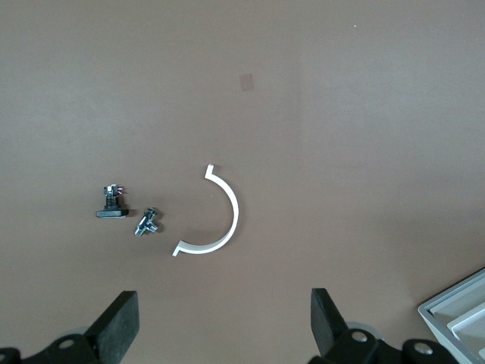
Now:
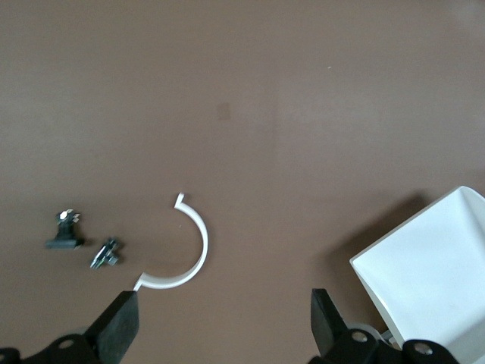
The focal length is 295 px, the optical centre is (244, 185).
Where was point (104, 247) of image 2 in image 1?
[144, 217]
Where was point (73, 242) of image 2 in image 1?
[119, 212]
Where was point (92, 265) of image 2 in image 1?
[136, 233]
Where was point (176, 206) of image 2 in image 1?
[207, 177]
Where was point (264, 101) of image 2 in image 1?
[287, 68]
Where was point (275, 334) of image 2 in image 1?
[308, 300]
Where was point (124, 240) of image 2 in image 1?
[162, 210]
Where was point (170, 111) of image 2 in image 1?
[196, 86]
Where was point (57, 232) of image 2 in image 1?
[106, 203]
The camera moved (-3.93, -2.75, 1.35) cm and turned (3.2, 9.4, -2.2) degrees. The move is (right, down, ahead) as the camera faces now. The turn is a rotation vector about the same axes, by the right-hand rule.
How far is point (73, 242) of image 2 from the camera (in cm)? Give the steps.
In image 1: (119, 212)
Lens distortion: small
With the camera's turn undone = (119, 212) rotated by (-3.2, -9.4, 2.2) degrees = (55, 226)
Disparity in x = 55 − 73 = -18 px
Pixels from centre = 55 − 244 = -189 px
Depth = (focal length × move right − pixels from centre × move ahead) ÷ disparity = (295 × (-3.93) − (-189) × 1.35) ÷ (-18) = (-1159.35 − (-255.15)) ÷ (-18) = -904.2 ÷ (-18) = 50.2 cm
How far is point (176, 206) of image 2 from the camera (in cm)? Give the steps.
In image 1: (207, 177)
Lens distortion: small
With the camera's turn undone = (207, 177) rotated by (-3.2, -9.4, 2.2) degrees = (156, 191)
Disparity in x = 156 − 176 = -20 px
Pixels from centre = 156 − 244 = -88 px
Depth = (focal length × move right − pixels from centre × move ahead) ÷ disparity = (295 × (-3.93) − (-88) × 1.35) ÷ (-20) = (-1159.35 − (-118.8)) ÷ (-20) = -1040.55 ÷ (-20) = 52.0 cm
